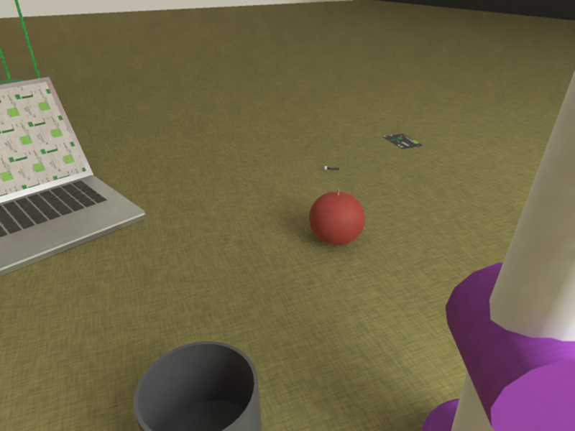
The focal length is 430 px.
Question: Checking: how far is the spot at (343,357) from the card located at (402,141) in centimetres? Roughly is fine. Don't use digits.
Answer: Sixty-five centimetres

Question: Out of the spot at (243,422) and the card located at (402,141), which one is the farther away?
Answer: The card located at (402,141)

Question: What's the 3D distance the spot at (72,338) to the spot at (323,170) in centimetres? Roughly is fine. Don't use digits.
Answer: Fifty-three centimetres

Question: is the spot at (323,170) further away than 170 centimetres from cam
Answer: No

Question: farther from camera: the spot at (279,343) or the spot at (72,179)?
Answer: The spot at (72,179)

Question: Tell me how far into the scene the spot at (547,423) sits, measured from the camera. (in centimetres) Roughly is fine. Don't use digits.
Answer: Twenty-four centimetres

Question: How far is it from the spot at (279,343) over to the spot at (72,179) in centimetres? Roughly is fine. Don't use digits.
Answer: Fifty-six centimetres

